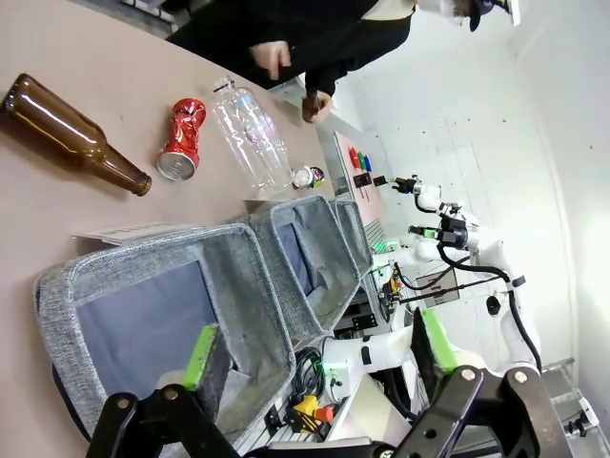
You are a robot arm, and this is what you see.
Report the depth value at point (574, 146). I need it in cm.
around 226.5 centimeters
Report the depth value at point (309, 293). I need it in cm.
around 76.3 centimeters
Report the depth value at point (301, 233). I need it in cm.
around 79.2 centimeters
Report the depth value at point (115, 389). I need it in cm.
around 27.8 centimeters
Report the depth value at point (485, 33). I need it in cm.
around 263.7 centimeters
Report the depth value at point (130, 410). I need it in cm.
around 8.2 centimeters
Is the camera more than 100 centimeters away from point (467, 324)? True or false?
true
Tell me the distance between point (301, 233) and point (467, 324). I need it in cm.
around 328.9 centimeters
